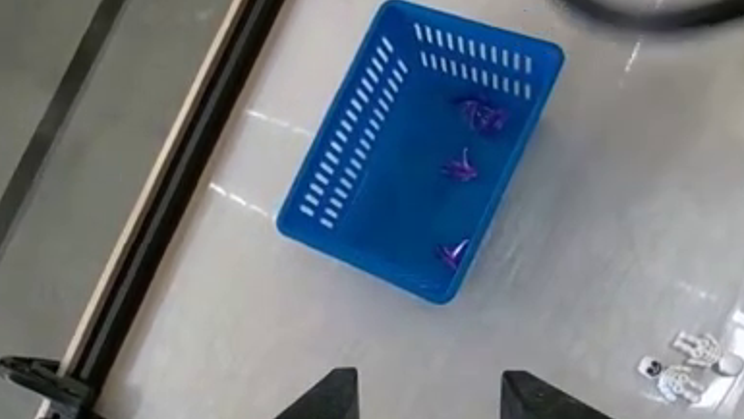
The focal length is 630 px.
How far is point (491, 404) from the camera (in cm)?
36.7
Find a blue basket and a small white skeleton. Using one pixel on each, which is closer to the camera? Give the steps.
Blue basket: at (379, 207), depth: about 40.2 cm
Small white skeleton: at (681, 387), depth: about 33.7 cm
Depths: 33.7 < 40.2
Closer: small white skeleton
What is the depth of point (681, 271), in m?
0.348
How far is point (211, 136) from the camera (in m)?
0.449
